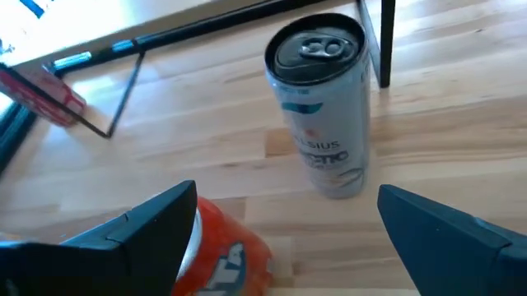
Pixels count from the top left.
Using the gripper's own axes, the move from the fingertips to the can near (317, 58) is 1.6 cm to the right, 5.0 cm up and 5.9 cm forward.
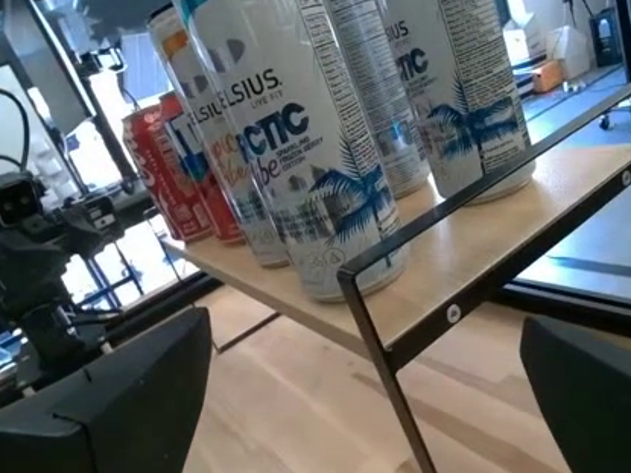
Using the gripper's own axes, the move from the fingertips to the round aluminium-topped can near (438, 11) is 4.9 cm to the right, 8.4 cm up and 20.2 cm forward.
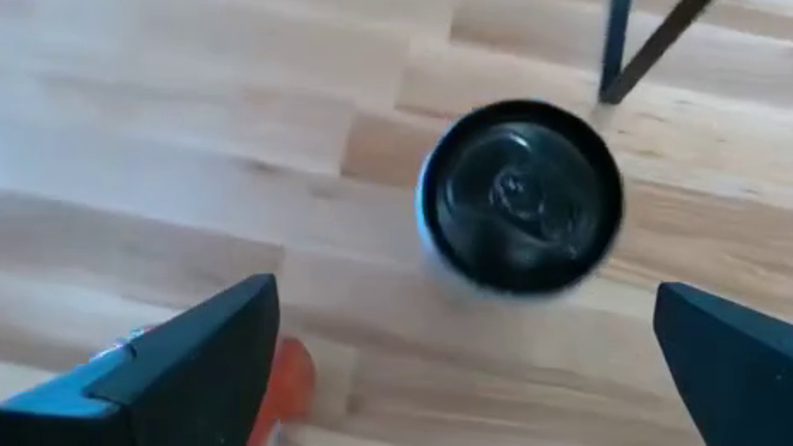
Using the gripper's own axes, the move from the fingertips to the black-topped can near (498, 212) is 0.8 cm to the right, 0.2 cm up and 4.4 cm forward.
